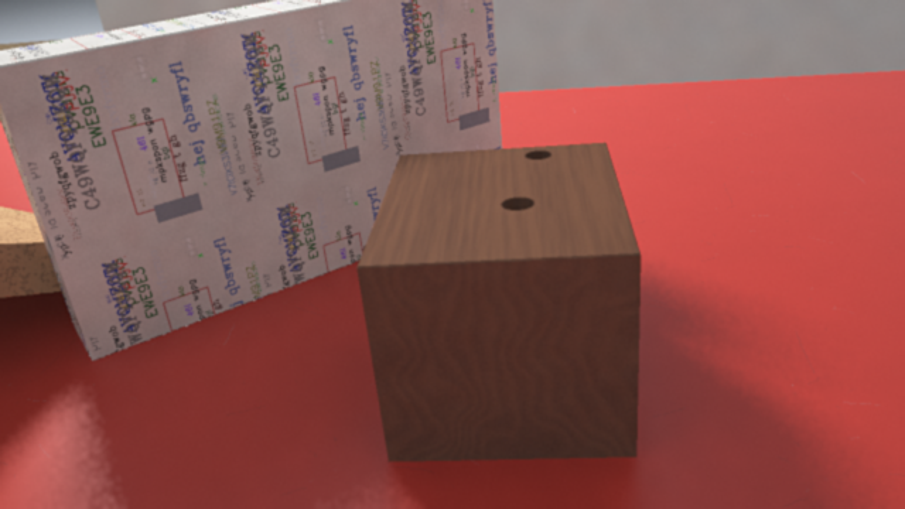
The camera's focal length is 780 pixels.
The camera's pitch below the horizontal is 27 degrees.
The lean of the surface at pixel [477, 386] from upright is 0 degrees.
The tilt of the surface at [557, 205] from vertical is 90 degrees.
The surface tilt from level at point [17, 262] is 90 degrees.
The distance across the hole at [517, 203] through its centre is 1.1 cm.
